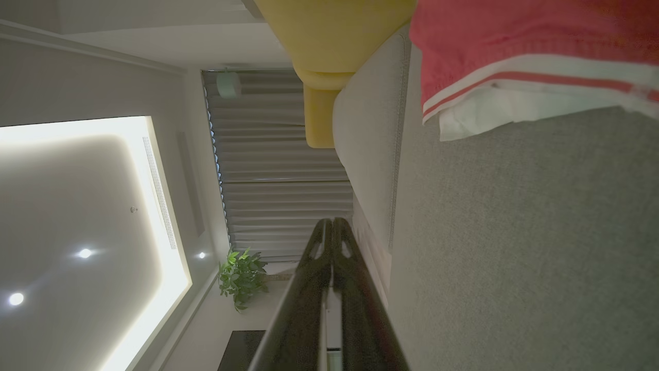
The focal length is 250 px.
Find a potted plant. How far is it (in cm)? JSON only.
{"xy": [242, 278], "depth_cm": 342.9}
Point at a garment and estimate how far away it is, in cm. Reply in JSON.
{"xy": [525, 62], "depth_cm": 10.8}
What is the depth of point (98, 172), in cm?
223.3
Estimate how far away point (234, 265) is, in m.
3.474
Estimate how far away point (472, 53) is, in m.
0.143
